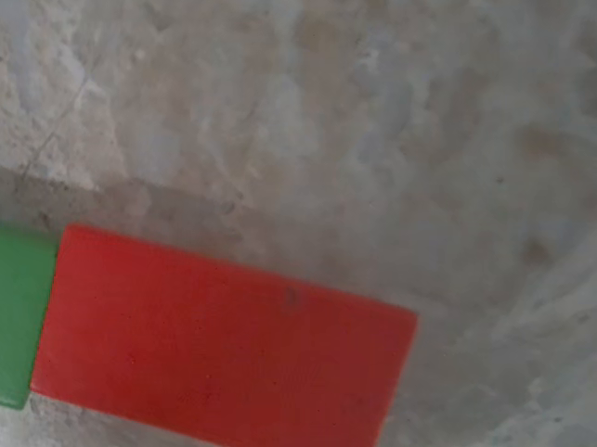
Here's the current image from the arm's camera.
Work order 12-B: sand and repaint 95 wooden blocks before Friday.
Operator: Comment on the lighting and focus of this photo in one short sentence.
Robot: The photo is slightly soft and dimly lit, with a faint shadow above the blocks.
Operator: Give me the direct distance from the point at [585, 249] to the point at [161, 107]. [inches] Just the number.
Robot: 3
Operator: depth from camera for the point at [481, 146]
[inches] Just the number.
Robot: 5
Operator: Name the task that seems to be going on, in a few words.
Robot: Possibly arranging or picking up coloured blocks
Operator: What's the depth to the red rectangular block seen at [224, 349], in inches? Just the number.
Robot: 4
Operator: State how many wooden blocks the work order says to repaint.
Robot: 95 blocks
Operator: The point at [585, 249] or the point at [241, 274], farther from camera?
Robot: point at [585, 249]
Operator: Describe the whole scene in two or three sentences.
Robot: A red rectangular block lies at a slight angle on a mottled grey, concrete-like surface. Part of a green block touches its left end and is cut off by the edge of the photo. The rest of the surface is bare, with stains and a thin crack at the upper left.
